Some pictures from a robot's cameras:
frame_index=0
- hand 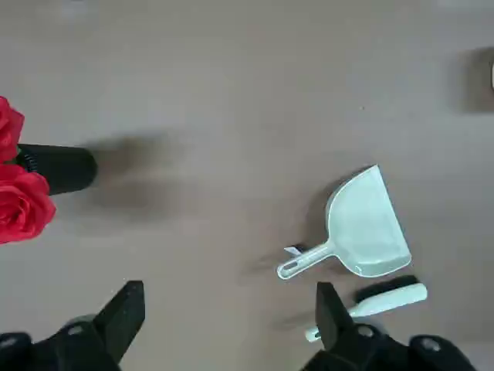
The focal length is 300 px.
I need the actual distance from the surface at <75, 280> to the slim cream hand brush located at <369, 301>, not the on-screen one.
~665 mm
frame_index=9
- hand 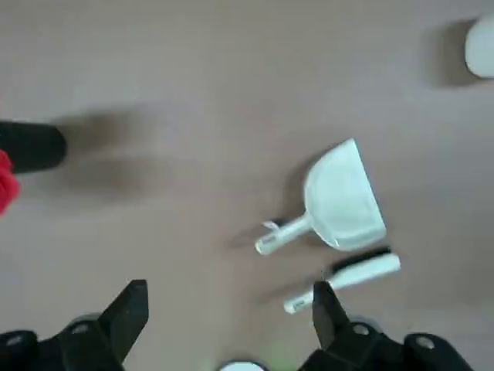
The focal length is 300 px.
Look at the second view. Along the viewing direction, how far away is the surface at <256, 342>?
The depth is 731 mm.
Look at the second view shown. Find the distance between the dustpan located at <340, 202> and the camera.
678 mm, roughly.
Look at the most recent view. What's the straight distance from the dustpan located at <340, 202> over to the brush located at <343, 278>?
Roughly 166 mm.
